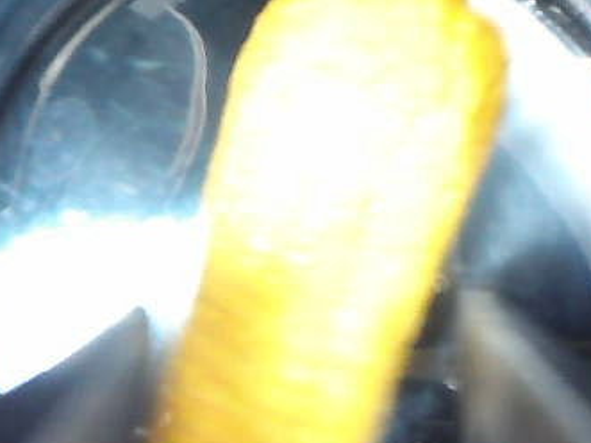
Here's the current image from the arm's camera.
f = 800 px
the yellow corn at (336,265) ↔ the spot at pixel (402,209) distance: 11 millimeters
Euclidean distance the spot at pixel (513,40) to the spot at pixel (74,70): 81 millimeters
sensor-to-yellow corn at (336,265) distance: 102 millimeters
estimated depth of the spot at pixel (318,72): 102 millimeters
